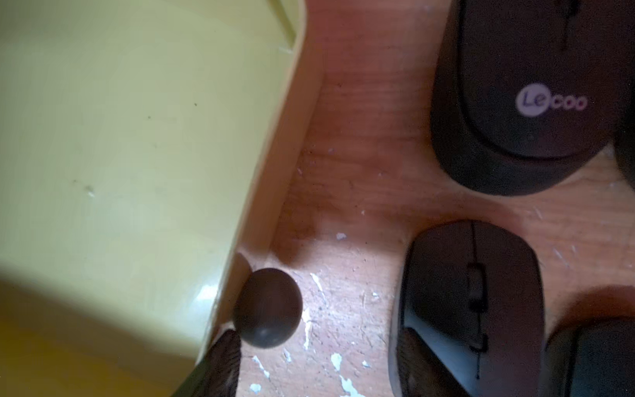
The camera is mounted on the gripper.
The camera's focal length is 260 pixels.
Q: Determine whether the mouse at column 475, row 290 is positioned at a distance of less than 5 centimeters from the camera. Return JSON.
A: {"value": false}
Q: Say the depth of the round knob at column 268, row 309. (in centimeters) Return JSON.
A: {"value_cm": 9.3}
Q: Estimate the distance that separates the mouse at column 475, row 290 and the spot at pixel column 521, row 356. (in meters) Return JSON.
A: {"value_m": 0.030}
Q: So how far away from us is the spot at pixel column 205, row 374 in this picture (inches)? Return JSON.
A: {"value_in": 2.9}
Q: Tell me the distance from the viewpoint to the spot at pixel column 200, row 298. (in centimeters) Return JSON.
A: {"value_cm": 14.3}
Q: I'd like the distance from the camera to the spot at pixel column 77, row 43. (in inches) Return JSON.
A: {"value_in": 5.0}
